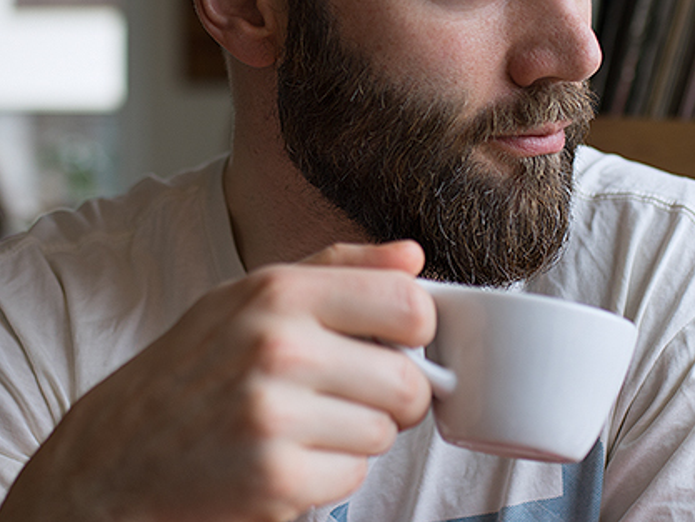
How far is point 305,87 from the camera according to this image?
39.6 inches

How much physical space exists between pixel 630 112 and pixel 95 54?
4.80m

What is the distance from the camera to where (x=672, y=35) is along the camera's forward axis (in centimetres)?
157

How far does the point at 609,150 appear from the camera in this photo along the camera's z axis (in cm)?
152

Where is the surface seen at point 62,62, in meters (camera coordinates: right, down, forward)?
(-1.33, -0.93, 6.08)

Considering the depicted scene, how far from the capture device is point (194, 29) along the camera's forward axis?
17.5ft

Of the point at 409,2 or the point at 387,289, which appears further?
the point at 409,2

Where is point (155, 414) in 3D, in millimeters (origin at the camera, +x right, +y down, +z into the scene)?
(-98, 78, 676)

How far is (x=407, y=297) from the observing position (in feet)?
2.13

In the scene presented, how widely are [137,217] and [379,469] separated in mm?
308

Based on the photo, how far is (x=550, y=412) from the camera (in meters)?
0.66

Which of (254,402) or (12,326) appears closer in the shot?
(254,402)

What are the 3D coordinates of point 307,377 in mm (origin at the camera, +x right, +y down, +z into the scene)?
(-19, 57, 643)

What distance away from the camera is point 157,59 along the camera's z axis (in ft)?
17.9

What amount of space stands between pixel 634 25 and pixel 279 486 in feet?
3.49

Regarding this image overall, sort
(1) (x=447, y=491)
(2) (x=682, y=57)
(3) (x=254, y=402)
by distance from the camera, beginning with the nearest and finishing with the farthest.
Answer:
(3) (x=254, y=402) → (1) (x=447, y=491) → (2) (x=682, y=57)

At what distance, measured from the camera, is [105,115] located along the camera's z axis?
6.13 metres

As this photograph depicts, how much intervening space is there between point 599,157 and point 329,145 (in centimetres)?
23

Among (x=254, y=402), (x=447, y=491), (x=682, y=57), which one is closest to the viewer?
(x=254, y=402)

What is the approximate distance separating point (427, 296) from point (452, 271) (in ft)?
1.00

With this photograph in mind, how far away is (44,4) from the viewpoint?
241 inches

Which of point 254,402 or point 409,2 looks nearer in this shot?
point 254,402

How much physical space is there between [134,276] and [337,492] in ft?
1.38
